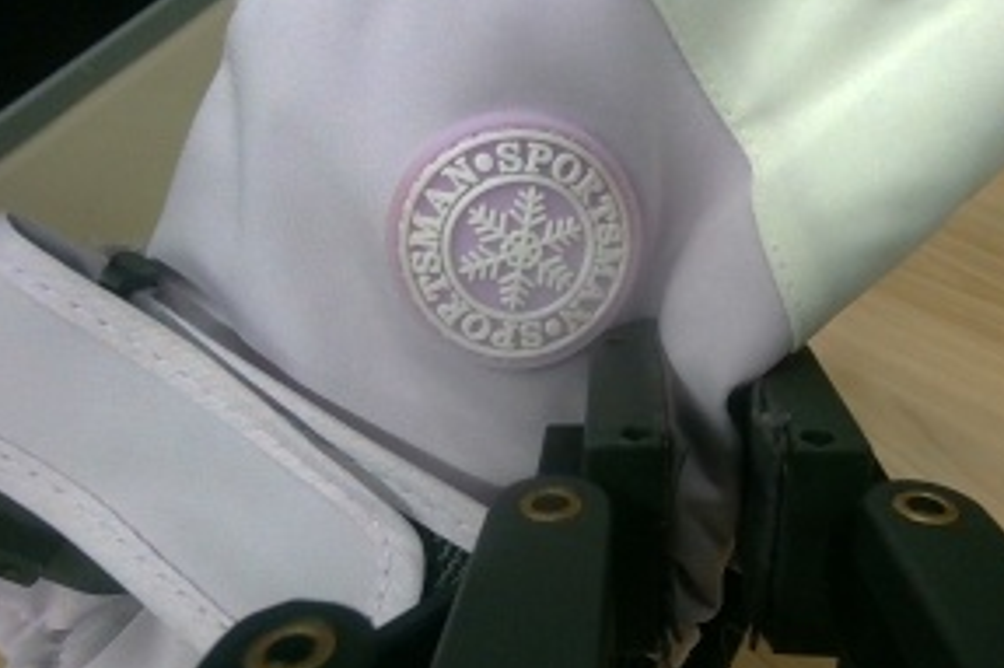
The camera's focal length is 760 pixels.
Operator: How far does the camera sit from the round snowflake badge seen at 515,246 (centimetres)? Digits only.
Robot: 8.8
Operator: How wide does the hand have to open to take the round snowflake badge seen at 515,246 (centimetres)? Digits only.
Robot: 2.7
